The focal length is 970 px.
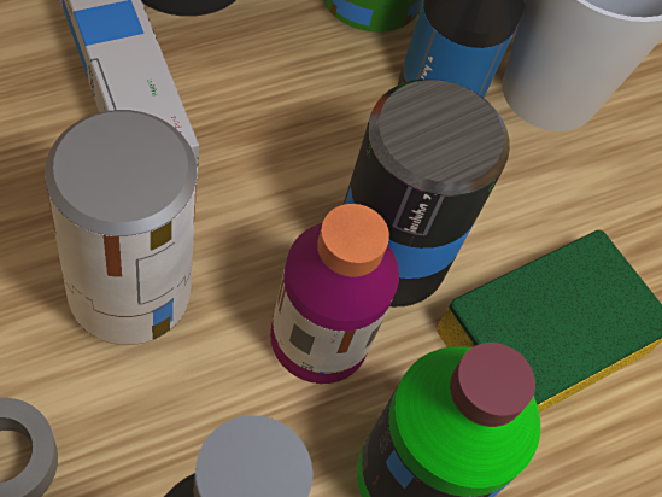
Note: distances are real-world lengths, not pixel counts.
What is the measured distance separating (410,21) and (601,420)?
0.915ft

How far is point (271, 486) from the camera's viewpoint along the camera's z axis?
245 mm

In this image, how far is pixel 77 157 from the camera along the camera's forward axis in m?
0.412

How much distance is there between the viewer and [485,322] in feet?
1.649

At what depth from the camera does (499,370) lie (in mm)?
380

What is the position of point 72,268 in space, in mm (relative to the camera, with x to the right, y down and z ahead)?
(-120, 9, 443)

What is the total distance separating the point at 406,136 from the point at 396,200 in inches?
1.17

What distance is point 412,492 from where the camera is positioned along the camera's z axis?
0.425 metres

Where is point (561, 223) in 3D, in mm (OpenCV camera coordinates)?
(135, -15, 583)

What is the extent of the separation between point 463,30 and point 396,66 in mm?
92

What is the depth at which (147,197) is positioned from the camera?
0.408 meters

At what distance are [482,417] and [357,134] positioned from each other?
25.9 cm

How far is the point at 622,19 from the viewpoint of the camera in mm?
514

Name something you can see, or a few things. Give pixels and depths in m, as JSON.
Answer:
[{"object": "can", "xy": [428, 175], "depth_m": 0.435}, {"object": "sponge", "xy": [564, 316], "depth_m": 0.511}, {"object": "bottle", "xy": [468, 18], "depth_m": 0.535}, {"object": "cup", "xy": [586, 39], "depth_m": 0.534}]

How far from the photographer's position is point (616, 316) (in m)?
0.516
